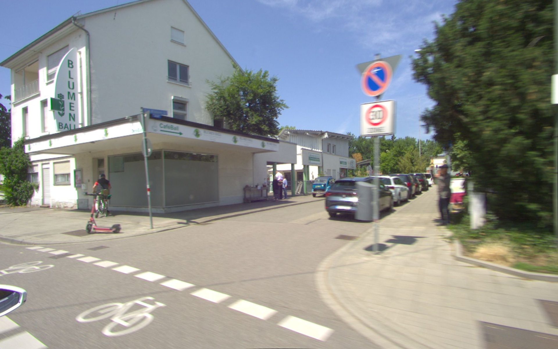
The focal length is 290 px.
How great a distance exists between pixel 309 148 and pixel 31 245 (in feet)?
91.1

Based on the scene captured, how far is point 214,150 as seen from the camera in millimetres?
15220

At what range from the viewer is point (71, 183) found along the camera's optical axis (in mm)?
16705

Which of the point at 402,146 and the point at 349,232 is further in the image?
the point at 402,146

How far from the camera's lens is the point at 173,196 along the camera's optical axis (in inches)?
509

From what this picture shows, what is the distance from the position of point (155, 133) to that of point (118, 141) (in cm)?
280

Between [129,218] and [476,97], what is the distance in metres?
12.1

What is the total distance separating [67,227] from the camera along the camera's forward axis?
32.8 feet

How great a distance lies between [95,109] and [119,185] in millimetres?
4994

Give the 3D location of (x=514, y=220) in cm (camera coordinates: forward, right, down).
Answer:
(621, 511, 84)

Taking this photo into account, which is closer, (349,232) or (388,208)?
(349,232)

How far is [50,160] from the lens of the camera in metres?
17.9

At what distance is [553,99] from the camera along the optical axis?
450cm

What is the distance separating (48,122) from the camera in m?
18.5

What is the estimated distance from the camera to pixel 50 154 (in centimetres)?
1499

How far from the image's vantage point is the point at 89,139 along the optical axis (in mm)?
11453

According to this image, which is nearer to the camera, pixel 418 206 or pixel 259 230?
pixel 259 230

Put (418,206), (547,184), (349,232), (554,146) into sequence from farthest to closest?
(418,206) > (349,232) > (547,184) > (554,146)

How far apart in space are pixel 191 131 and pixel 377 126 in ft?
26.0

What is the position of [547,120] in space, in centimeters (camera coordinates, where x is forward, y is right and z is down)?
(486, 457, -98)

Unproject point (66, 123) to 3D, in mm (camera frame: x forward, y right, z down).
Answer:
(15205, -11331, -2906)

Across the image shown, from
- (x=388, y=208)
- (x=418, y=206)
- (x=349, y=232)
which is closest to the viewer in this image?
(x=349, y=232)

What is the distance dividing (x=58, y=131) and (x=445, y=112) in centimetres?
1764
